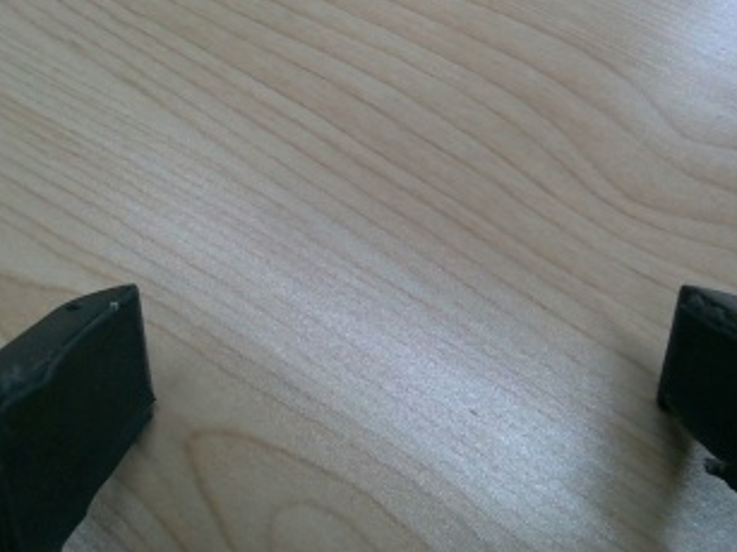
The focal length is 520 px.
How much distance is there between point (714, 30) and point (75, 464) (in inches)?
6.94

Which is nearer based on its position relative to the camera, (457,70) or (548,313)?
(548,313)

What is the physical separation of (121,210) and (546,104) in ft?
0.339

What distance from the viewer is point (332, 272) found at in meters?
0.108

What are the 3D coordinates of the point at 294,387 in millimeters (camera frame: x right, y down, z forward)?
(-14, 21, 98)

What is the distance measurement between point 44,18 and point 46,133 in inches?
1.67

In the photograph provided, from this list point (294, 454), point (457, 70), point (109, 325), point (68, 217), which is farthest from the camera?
point (457, 70)

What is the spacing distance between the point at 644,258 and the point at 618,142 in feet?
0.101

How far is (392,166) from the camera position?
120 mm

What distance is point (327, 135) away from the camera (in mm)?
124

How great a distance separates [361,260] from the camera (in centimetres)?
10.9

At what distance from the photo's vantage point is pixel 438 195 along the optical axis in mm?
117

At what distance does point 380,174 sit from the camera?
11.9 cm

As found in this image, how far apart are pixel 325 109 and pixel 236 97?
0.023 m

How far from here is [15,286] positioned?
0.105 m

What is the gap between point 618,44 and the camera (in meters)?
0.139

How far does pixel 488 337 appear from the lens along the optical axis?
0.102m

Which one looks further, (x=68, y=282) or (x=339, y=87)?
(x=339, y=87)

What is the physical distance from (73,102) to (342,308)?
0.287 ft

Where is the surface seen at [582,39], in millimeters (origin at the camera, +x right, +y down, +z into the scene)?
(57, -63, 139)

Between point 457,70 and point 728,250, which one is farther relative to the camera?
point 457,70

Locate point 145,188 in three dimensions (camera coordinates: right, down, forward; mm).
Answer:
(-50, -20, 116)

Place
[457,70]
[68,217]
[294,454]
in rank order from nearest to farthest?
[294,454] < [68,217] < [457,70]
